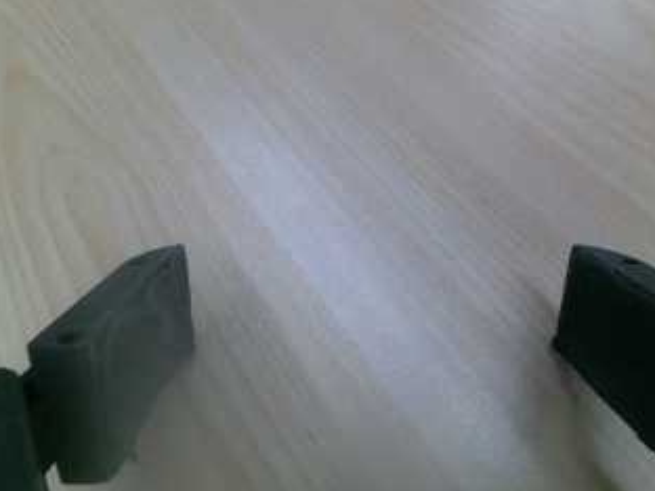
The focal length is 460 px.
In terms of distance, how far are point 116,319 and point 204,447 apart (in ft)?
0.134

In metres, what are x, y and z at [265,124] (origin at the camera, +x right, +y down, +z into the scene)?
(-0.018, -0.035, 0.133)

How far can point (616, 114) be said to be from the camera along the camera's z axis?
0.438 ft

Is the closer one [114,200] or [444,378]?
[444,378]

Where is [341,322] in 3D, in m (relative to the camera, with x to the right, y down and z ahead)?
(0.003, 0.018, 0.105)

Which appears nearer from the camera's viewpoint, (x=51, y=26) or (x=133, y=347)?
(x=133, y=347)

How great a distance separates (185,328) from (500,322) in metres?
0.070

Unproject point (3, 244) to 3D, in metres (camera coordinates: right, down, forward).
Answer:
(-0.082, 0.000, 0.116)

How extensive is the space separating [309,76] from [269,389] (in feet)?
0.313

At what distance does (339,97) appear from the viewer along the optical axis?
0.454ft

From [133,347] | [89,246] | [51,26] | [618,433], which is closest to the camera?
[133,347]

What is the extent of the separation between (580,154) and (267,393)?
0.106 metres

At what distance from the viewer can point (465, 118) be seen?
0.439 feet

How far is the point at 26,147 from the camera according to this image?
13.1 centimetres

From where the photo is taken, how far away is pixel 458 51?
147mm

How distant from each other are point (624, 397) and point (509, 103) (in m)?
0.092

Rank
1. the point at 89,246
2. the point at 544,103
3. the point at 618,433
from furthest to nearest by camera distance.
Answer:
the point at 544,103, the point at 89,246, the point at 618,433

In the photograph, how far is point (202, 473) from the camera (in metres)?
0.090

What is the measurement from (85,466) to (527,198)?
0.369ft

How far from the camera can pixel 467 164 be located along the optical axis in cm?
12.6

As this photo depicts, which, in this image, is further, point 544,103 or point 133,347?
point 544,103

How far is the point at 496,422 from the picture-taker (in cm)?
9.4

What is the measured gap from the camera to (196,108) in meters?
0.137
